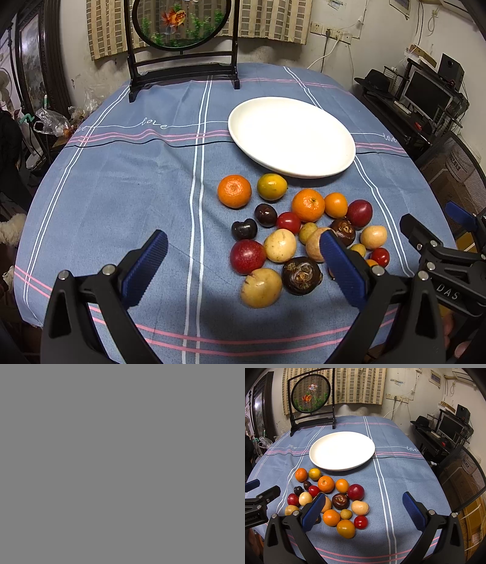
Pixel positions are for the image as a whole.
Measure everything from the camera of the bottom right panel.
Which of the two, the plate at (342, 450) or the point at (396, 425), is further from the camera? the point at (396, 425)
how far is it the plate at (342, 450) to the point at (370, 463) 0.133 m
The point at (364, 421) or the point at (406, 461): which one is farther away from the camera? the point at (364, 421)
Depth of the point at (287, 440) from the viewer? 0.439 m
What's nearer the camera in this picture, the point at (368, 497) or the point at (319, 424)? the point at (368, 497)
Calculate the distance from the point at (368, 497) to the point at (396, 425). 0.610 m
Can you tell how far the point at (370, 463) is from the camera? 0.321 m
